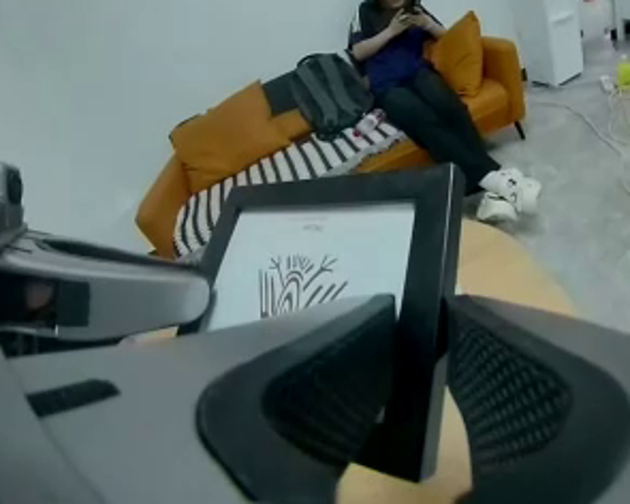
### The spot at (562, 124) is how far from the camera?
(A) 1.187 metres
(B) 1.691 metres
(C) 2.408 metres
A

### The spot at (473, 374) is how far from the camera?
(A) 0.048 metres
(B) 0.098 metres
B

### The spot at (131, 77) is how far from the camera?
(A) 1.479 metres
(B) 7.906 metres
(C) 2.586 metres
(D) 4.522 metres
A

